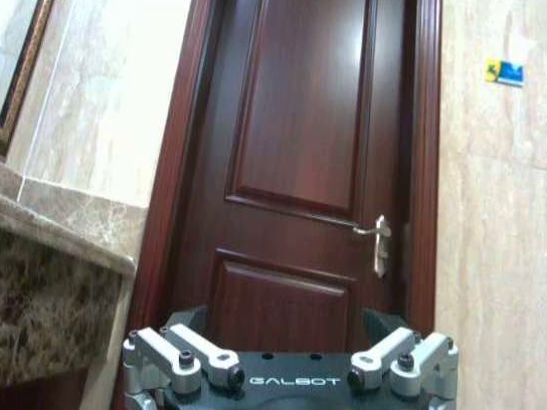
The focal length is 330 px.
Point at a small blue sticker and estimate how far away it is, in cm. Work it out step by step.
Pixel: (499, 70)
Edges: (486, 69), (523, 75)
Size in pixels = sqrt((523 - 486)^2 + (75 - 69)^2) = 37 px
Real size ≈ 12.4 cm
Distance from the camera = focal length * real size / size in pixels = 330 * 12.4 / 37 = 110.6 cm
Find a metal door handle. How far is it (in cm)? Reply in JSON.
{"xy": [380, 231], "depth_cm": 105.1}
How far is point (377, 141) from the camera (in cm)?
113.3
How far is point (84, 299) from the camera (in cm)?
71.4
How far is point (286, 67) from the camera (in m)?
1.181
